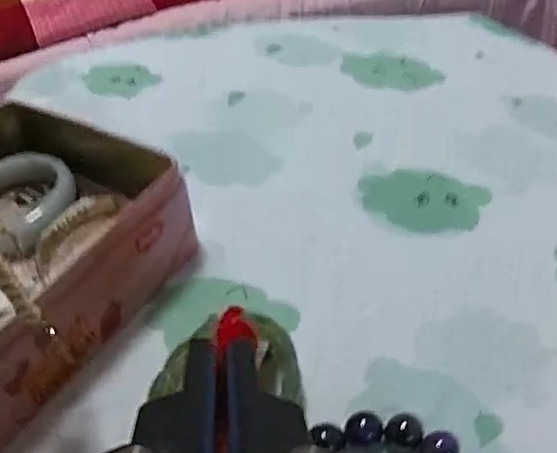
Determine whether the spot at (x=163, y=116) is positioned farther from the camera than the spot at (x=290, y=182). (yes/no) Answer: yes
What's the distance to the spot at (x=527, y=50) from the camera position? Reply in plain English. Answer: The camera's distance to the spot at (x=527, y=50) comes out to 34.7 cm.
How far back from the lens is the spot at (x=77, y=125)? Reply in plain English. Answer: The spot at (x=77, y=125) sits 25.9 cm from the camera.
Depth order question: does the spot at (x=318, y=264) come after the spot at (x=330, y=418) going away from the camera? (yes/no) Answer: yes
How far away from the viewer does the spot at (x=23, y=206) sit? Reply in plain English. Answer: The camera's distance to the spot at (x=23, y=206) comes out to 27.8 cm.
